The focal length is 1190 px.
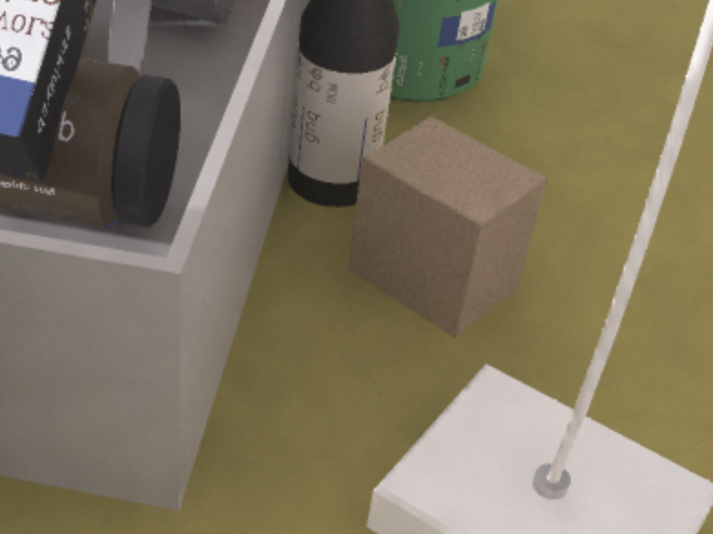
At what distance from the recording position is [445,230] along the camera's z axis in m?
0.501

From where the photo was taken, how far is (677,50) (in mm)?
739

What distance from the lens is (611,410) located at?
507 mm

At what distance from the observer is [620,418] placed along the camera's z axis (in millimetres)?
504

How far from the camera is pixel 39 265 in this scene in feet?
1.214

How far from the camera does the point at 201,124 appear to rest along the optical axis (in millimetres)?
629

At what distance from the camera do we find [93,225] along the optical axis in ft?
1.787

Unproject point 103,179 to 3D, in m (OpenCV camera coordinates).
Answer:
(-0.111, -0.038, 0.513)

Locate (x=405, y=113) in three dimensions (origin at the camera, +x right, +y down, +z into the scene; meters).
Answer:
(0.026, -0.084, 0.660)

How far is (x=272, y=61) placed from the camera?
490 millimetres
